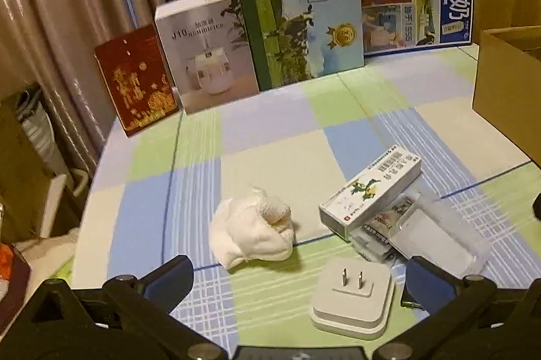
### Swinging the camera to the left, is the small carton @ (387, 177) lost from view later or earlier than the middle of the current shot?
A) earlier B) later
A

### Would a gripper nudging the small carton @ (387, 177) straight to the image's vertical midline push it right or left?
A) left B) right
A

